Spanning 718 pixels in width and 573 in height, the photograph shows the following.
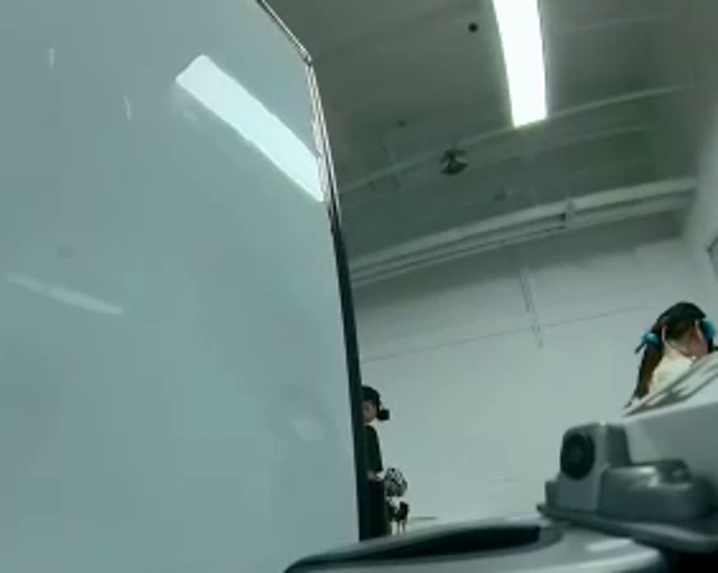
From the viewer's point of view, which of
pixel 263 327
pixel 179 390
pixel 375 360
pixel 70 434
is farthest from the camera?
pixel 375 360

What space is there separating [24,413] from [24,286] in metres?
0.042

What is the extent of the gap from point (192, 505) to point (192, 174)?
0.160m

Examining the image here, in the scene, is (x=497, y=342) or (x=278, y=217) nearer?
(x=278, y=217)

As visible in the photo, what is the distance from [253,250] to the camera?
21.8cm

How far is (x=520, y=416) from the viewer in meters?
2.589

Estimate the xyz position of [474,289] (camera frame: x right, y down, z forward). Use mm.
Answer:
(870, 2, 3062)

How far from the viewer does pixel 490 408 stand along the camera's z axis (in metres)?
2.657

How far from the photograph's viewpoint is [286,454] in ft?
0.656

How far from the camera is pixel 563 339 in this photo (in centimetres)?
274.4

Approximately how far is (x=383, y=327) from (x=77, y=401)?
3.036 m

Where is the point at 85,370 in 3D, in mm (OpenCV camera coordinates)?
(-91, 24, 106)

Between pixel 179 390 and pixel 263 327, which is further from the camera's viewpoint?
pixel 263 327

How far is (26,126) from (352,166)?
109.33 inches

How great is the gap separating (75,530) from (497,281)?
3.168 meters

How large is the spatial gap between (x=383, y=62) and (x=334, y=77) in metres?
0.299

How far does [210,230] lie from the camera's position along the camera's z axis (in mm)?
187

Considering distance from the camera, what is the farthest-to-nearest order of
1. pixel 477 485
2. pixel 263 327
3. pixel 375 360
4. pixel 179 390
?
pixel 375 360 > pixel 477 485 > pixel 263 327 > pixel 179 390

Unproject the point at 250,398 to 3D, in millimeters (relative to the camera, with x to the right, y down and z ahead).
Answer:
(-53, 56, 184)

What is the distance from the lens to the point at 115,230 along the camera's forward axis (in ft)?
0.438

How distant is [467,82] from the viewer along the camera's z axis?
2.494m

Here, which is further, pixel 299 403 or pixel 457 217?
pixel 457 217

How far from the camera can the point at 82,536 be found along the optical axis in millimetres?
84
